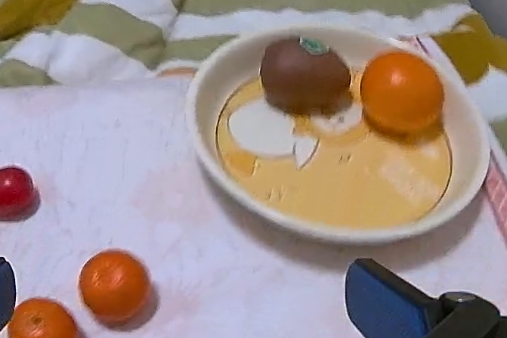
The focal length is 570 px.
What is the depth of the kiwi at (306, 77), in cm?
40.5
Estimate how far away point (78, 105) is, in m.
0.412
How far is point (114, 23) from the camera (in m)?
0.744
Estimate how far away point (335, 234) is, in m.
0.283
